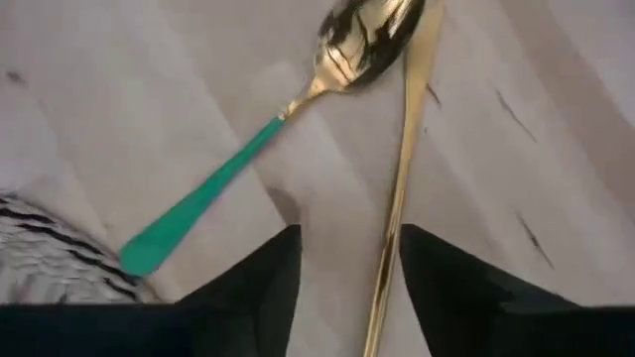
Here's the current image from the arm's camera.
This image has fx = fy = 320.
**I need the distance between the fingertips and the spoon at pixel [264, 139]. Answer in cm. Tell me briefly.**
About 8.2 cm.

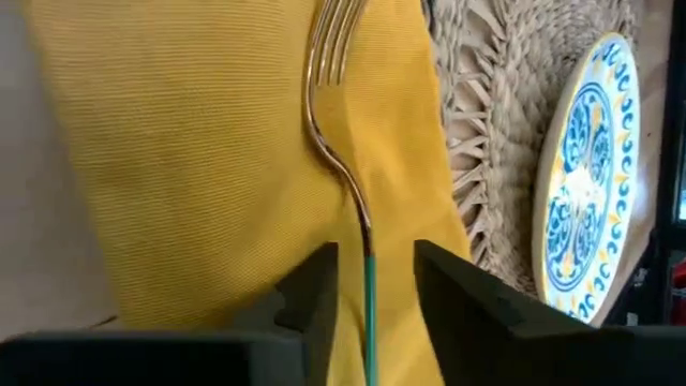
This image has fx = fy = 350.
**I need the distance between the fingertips and the green handle at pixel [370, 311]. Answer in cm. Tell me briefly.**
About 2.1 cm.

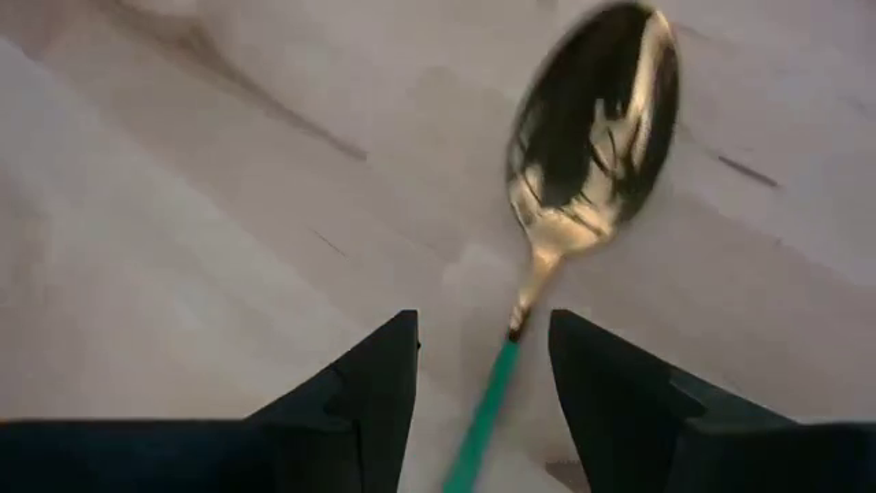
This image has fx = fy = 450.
**I need the distance between the fingertips and the green-handled spoon at pixel [582, 151]. Answer in cm. Tell me briefly.**
About 6.0 cm.

